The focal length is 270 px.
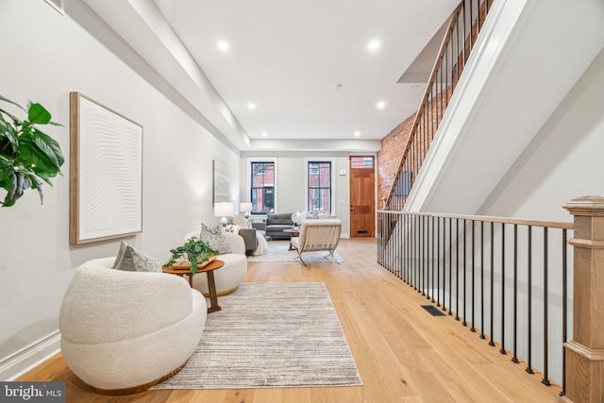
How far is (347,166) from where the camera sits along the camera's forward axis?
28.1 ft

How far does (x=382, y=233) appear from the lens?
492 centimetres

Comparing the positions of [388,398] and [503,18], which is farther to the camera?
[503,18]

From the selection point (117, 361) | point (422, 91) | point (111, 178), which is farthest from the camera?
point (422, 91)

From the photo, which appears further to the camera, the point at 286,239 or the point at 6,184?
the point at 286,239

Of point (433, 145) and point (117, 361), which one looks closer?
point (117, 361)

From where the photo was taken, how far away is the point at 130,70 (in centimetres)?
279

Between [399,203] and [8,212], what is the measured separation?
209 inches

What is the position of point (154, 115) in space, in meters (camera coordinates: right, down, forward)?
(-1.77, -1.03, 3.24)

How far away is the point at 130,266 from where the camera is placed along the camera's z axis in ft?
5.31

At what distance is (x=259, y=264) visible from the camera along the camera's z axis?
467cm

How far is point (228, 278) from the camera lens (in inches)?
118

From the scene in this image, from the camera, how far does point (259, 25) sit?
2.98 meters

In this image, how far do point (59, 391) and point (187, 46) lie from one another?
3514 mm

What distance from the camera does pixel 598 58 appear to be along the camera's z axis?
2242 mm

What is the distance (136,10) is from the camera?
7.61 feet

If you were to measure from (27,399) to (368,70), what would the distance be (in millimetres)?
4531

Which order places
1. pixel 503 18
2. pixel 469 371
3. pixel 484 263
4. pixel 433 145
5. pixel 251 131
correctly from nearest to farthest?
1. pixel 469 371
2. pixel 503 18
3. pixel 433 145
4. pixel 484 263
5. pixel 251 131

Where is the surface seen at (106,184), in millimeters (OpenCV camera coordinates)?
(-1708, -148, 2352)

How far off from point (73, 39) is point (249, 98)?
3161 millimetres

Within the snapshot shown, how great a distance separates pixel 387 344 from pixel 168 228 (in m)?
2.96

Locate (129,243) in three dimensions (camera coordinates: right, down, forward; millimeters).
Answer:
(-1752, 422, 2742)

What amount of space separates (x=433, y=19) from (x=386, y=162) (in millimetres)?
5124
